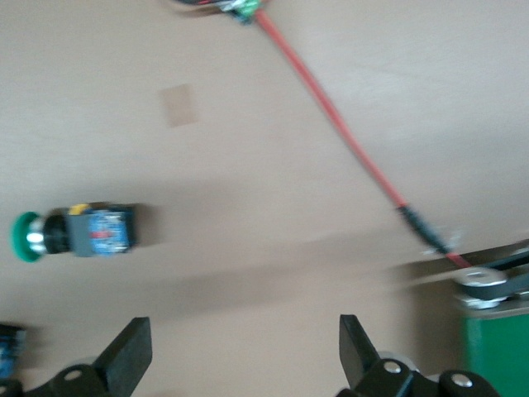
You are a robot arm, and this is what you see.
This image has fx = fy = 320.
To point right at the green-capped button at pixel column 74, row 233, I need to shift 13.1 centimeters to the left and 3.3 centimeters up.
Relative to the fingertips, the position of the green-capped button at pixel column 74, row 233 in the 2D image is higher.
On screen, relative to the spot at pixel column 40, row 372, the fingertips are higher.
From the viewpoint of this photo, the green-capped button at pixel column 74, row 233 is 23.3 centimeters away.
